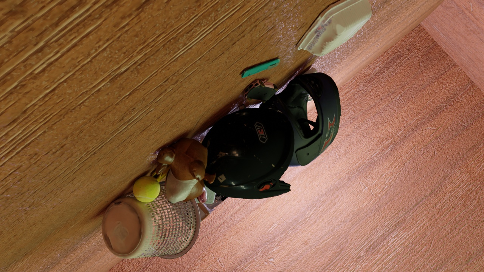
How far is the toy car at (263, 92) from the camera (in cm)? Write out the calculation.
Opposite edges: (244, 90), (277, 90)
Real size ≈ 8.3 cm
Size in pixels = 277 - 244 = 33 px
Focal length ≈ 350 px
Distance = focal length * real size / size in pixels = 350 * 8.3 / 33 = 88.0 cm
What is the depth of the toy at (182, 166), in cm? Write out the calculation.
Opposite edges: (185, 138), (185, 200)
Real size ≈ 15.0 cm
Size in pixels = 200 - 138 = 62 px
Distance = focal length * real size / size in pixels = 350 * 15.0 / 62 = 84.7 cm
